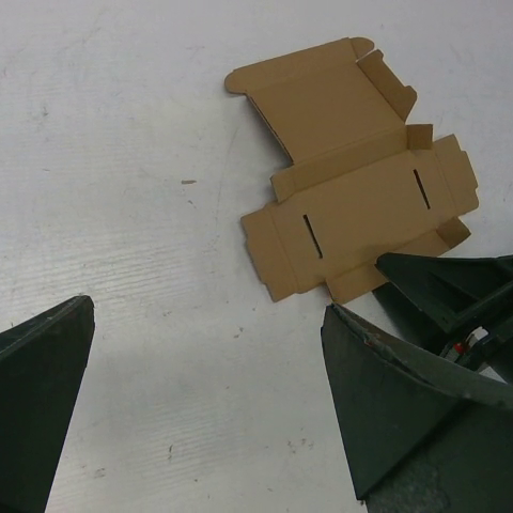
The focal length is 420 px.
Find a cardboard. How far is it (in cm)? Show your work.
Position in the image: (370, 187)
Opposite edges: (315, 48), (381, 283)
Size in the image = sqrt((381 - 315)**2 + (283 - 48)**2) = 244 px
Physical size ~ 22.6 cm
Distance from the camera = focal length * physical size / size in the image = 420 * 22.6 / 244 = 38.9 cm
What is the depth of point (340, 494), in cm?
33.9
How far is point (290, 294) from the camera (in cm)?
34.8
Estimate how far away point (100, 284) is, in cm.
31.9
